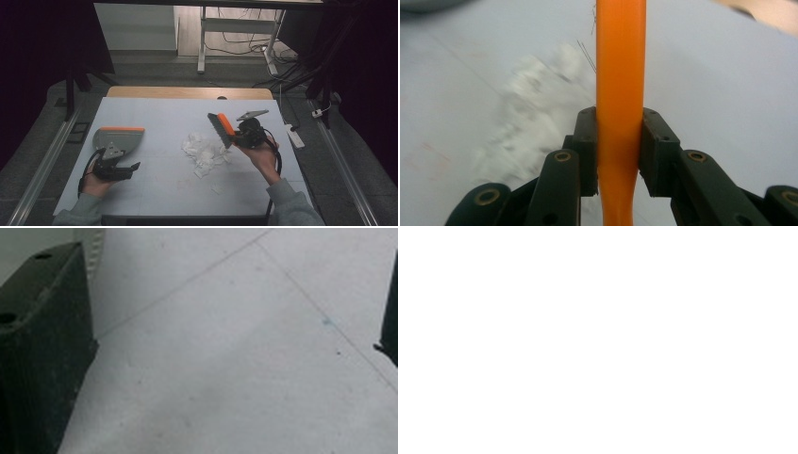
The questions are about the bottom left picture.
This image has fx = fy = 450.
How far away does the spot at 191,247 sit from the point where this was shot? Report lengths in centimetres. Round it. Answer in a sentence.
Relative to the camera, the spot at 191,247 sits at a depth of 17 cm.

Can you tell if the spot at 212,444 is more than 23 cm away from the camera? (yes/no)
no

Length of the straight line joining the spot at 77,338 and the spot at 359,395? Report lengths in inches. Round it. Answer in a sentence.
The straight-line distance between the spot at 77,338 and the spot at 359,395 is 4 in.

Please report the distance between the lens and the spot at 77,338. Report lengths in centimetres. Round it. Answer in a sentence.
Along the camera's viewing axis, the spot at 77,338 is 10 cm out.

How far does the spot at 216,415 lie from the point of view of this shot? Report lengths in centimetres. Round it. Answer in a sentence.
The spot at 216,415 lies at roughly 15 cm from the camera.

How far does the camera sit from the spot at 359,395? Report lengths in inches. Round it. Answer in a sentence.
In camera coordinates, the spot at 359,395 has a depth of 6 in.

